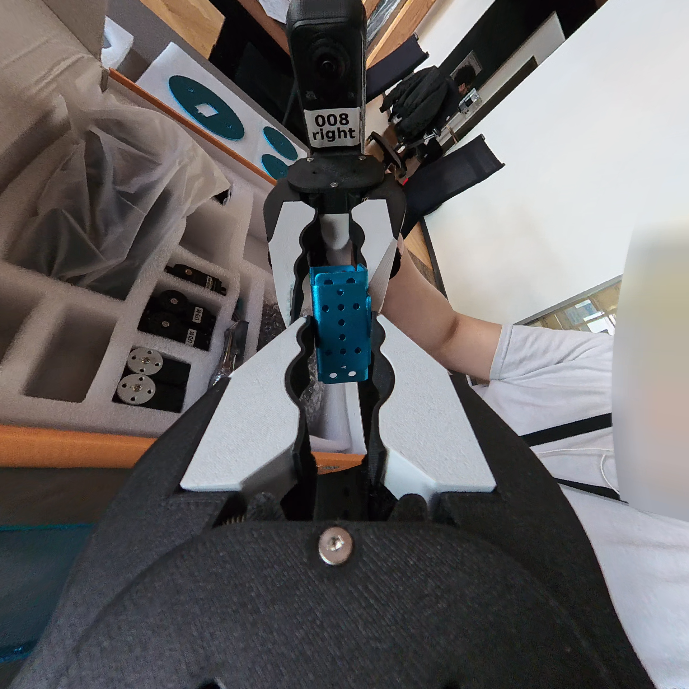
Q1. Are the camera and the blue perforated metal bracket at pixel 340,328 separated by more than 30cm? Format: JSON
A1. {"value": false}

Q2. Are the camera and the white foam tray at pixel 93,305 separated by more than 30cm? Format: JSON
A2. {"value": false}

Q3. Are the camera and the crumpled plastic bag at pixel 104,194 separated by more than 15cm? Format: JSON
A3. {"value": true}

